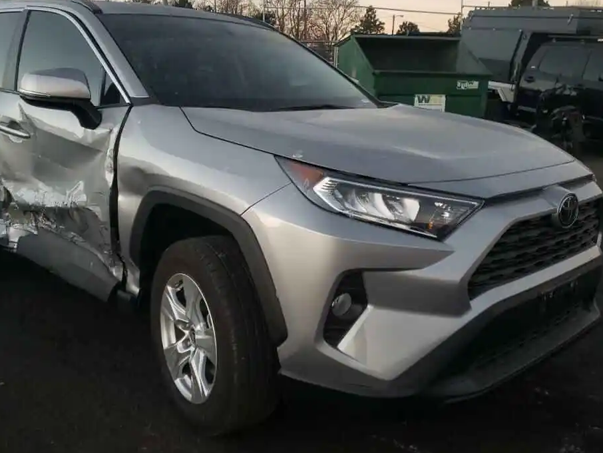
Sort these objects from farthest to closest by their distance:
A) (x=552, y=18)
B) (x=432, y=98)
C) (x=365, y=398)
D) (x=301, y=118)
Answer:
(x=552, y=18)
(x=432, y=98)
(x=301, y=118)
(x=365, y=398)

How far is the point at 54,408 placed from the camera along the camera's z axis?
3.05 meters

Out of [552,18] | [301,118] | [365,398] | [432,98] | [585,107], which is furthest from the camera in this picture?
[552,18]

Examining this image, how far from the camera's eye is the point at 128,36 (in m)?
3.37

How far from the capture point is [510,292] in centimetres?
249

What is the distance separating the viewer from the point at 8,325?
3.92 meters

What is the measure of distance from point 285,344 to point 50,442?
1.12 metres

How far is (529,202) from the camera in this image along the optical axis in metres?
2.61

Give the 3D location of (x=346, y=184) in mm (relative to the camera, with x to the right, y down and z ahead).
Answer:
(152, -144, 2382)

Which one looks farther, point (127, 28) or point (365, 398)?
point (127, 28)

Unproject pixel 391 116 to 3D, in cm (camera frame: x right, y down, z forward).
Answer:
(42, -52, 331)

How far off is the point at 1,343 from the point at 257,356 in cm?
188

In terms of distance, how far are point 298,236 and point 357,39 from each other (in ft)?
25.5

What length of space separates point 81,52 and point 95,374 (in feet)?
5.24

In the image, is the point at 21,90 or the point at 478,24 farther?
the point at 478,24

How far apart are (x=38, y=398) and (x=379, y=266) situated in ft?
5.88

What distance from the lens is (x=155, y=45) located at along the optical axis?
3.42m

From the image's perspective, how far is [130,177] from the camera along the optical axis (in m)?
2.93

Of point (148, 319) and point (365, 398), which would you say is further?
point (148, 319)

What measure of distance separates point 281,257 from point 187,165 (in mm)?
616

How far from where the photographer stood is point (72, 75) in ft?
10.2

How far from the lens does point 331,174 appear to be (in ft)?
7.88

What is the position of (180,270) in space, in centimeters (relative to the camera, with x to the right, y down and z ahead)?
(-48, 17, 272)
